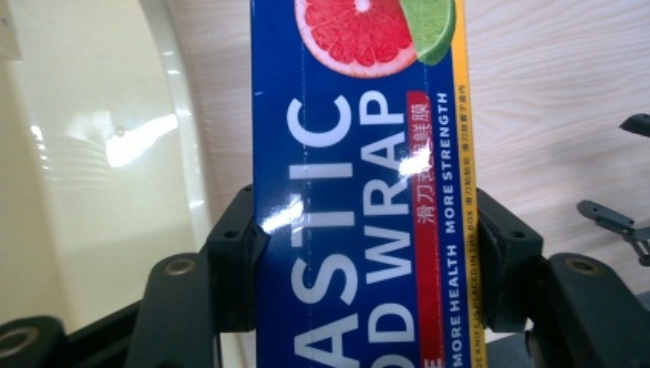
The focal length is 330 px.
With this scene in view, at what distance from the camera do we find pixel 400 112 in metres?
0.083

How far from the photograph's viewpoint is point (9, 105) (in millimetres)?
264

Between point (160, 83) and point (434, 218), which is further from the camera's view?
point (160, 83)

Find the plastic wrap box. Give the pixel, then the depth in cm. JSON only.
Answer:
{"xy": [361, 154], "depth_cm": 8.2}

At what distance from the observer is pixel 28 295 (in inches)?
9.61

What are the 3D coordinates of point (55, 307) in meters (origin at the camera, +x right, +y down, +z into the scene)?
(-0.218, 0.100, 0.268)

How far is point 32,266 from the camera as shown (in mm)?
254

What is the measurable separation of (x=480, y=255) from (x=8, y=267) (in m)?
0.305

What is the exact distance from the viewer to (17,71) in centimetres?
27.2

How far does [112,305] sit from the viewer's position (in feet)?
0.969

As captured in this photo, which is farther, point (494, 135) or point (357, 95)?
point (494, 135)

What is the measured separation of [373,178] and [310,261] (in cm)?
2.5

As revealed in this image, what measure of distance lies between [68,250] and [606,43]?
1.980 feet

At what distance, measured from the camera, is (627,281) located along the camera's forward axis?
1.372 feet

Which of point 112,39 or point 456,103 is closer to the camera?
point 456,103

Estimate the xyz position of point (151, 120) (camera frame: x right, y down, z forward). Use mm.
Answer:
(-155, -57, 295)

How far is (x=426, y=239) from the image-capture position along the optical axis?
3.15 inches

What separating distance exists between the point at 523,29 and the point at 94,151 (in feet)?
1.475
